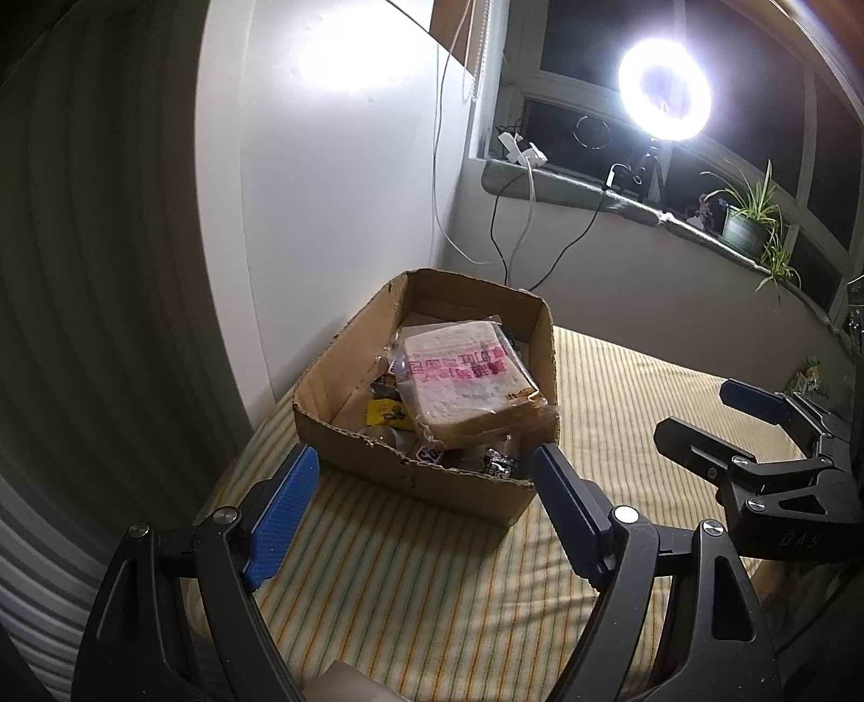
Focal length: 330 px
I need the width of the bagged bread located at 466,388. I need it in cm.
9.1
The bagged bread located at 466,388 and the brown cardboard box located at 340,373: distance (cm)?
10.6
